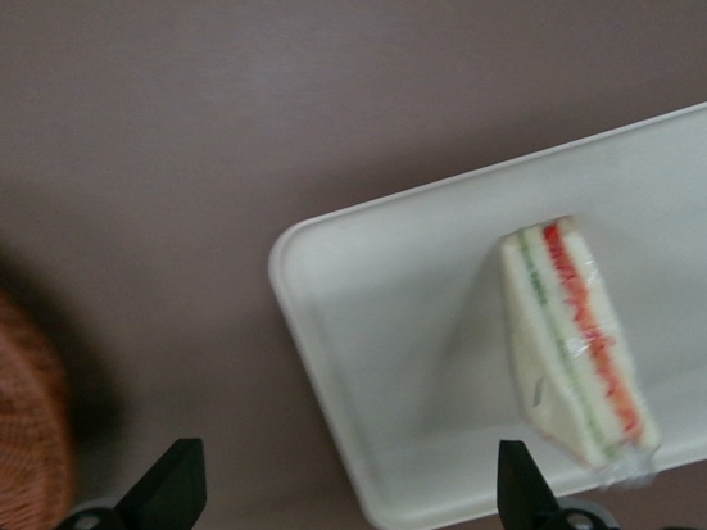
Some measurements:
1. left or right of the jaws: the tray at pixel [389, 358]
Right
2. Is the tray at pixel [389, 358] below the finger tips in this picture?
No
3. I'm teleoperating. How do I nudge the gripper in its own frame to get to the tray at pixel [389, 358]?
Right: 1.1 centimeters; down: 3.0 centimeters; forward: 18.7 centimeters
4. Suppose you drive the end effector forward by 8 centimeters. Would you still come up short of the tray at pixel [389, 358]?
Yes
